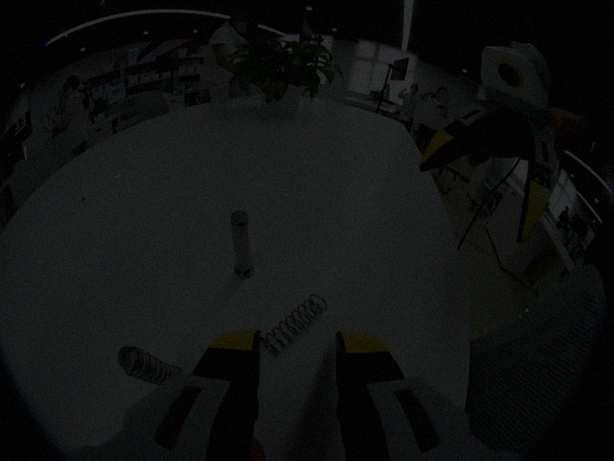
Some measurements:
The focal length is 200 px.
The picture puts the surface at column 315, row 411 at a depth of 9.3 cm.
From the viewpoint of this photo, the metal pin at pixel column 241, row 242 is 13.6 cm away.
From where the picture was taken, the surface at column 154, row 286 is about 13.6 cm away.
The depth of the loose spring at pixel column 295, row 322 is 13.7 cm.
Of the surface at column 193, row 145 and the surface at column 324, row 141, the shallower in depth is the surface at column 193, row 145.
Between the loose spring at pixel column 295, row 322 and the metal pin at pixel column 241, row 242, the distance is 6.8 cm.
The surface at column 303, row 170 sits 31.2 cm from the camera.
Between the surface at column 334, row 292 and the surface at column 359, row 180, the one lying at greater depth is the surface at column 359, row 180.
